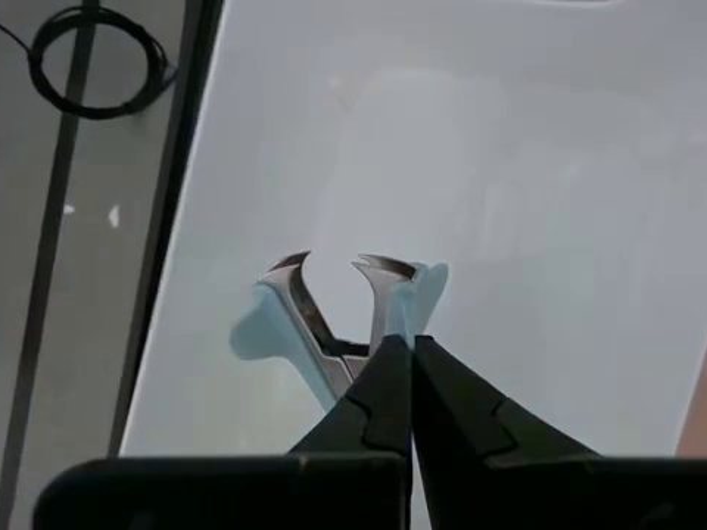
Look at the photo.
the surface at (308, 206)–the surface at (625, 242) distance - 11.8 cm
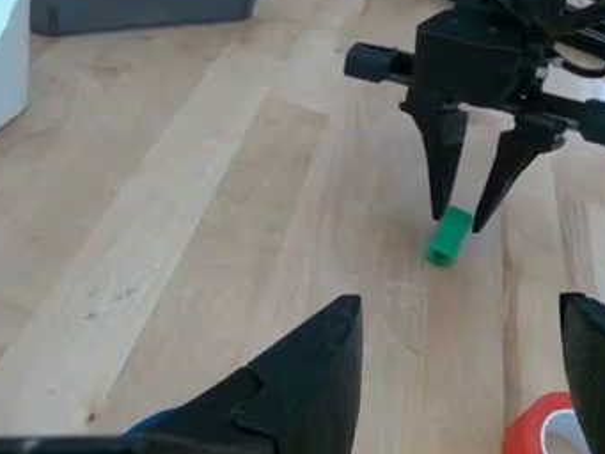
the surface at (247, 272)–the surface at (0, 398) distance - 12.0 cm
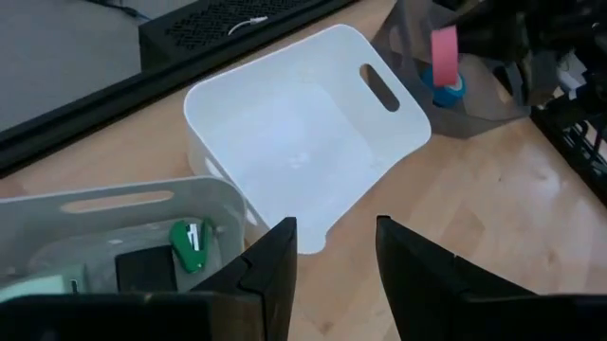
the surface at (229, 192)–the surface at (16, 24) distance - 119.2 cm
